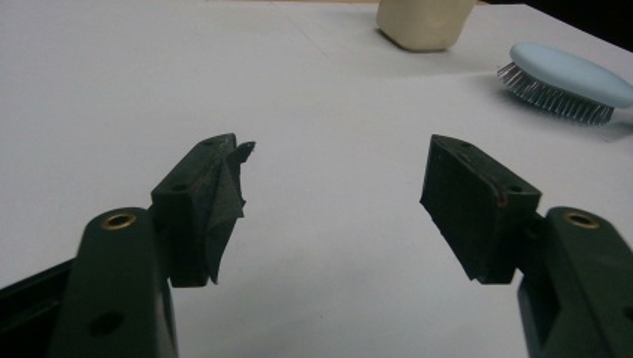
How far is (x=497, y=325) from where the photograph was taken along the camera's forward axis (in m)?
0.145

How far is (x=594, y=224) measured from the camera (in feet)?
0.227

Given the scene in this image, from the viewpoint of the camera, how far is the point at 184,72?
25.6 cm

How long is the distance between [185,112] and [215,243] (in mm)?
158

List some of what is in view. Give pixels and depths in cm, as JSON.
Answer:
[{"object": "metal bristles", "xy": [554, 97], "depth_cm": 29.8}]

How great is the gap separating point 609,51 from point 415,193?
52.5cm

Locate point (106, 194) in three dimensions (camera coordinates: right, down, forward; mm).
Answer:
(-105, 8, 160)

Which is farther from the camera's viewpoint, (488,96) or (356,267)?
(488,96)

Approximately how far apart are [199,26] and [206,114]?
0.512ft

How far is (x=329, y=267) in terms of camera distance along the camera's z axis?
0.498 feet

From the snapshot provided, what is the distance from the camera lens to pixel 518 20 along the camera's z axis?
54.1 centimetres

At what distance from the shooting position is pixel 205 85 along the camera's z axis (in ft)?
0.809

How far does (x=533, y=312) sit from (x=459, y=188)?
0.114ft

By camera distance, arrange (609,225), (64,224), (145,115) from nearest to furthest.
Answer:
(609,225), (64,224), (145,115)

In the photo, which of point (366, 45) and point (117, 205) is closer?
point (117, 205)

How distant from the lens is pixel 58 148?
0.177 meters

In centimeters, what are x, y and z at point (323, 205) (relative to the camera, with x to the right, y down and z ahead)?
(0.3, 1.4, 17.9)

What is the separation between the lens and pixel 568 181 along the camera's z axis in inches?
9.25
